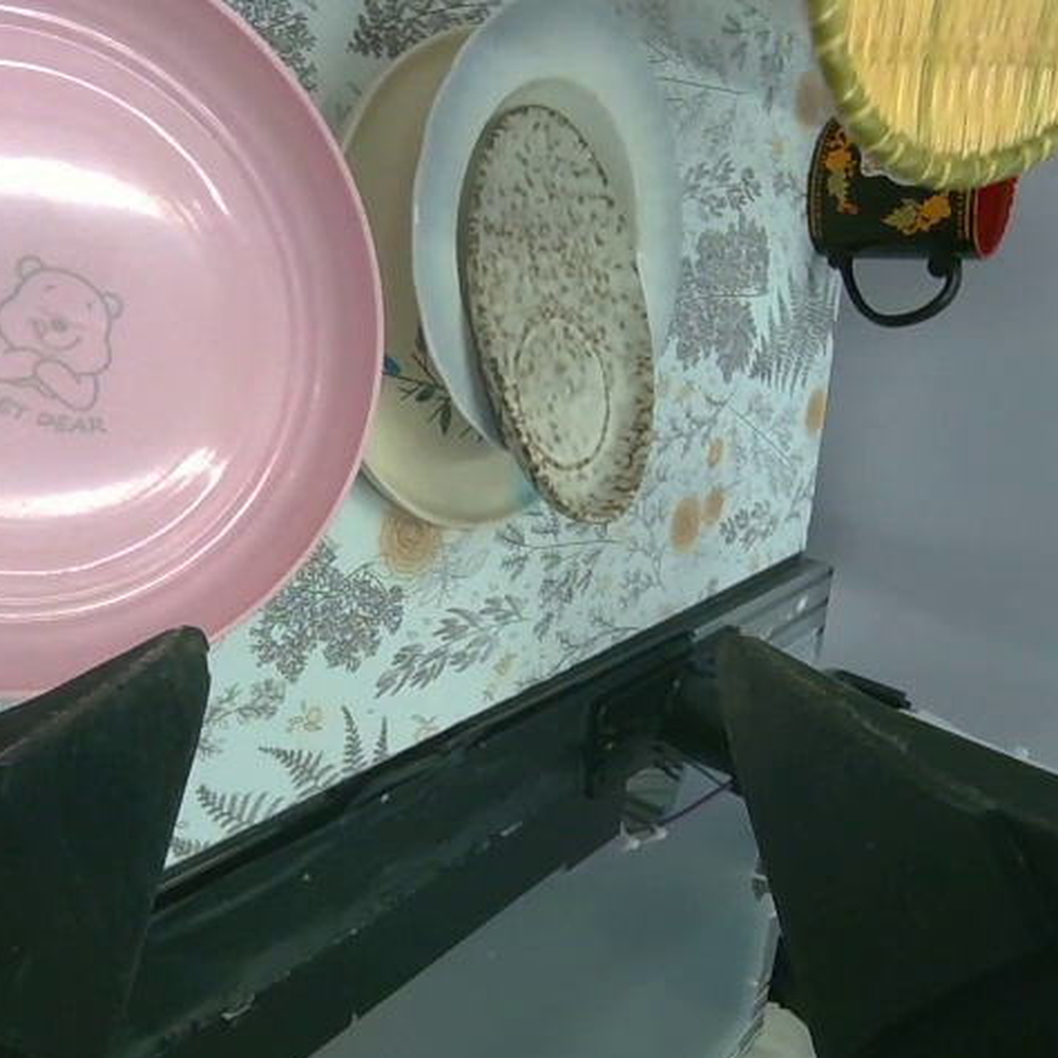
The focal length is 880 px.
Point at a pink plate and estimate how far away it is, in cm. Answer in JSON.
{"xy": [77, 311], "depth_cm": 24.7}
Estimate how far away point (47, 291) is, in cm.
24.0
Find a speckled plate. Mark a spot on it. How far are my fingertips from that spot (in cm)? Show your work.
Where the fingertips would meet: pixel (461, 650), depth ~ 14.9 cm
Speckled plate: pixel (554, 280), depth ~ 36.9 cm
Ahead = object depth - fingertip depth = 36.9 - 14.9 = 22.0 cm
Right of the fingertips ~ 3.7 cm
Down from the fingertips ~ -12.9 cm
Distance = sqrt(ahead**2 + right**2 + down**2) = sqrt(22.0**2 + 3.7**2 + (-12.9)**2) = 25.8 cm
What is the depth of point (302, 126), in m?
0.259
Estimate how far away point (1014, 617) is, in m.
0.729
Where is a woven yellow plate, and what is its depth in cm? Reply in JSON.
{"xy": [960, 94], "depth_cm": 23.4}
